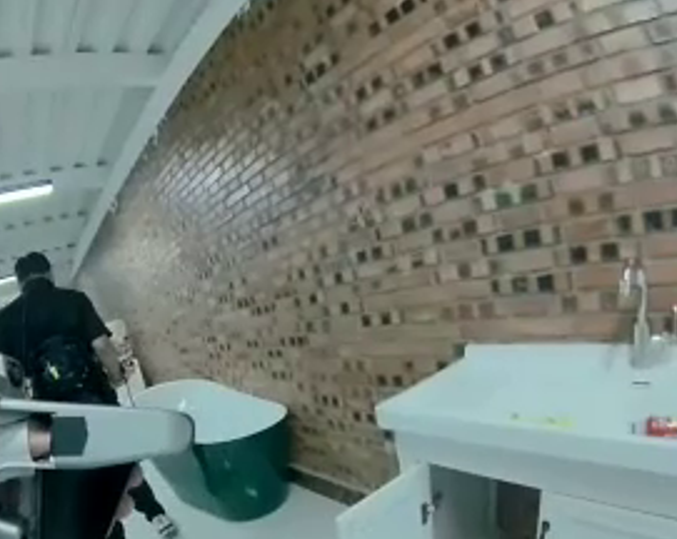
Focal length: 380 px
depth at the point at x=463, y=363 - 1.11 meters
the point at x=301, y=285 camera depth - 1.70 meters
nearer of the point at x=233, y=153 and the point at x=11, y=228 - the point at x=233, y=153
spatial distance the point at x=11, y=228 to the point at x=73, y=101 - 2.52 meters
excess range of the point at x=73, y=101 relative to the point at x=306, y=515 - 0.80 meters
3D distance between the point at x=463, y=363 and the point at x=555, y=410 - 0.33 meters
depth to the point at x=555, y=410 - 0.81 meters
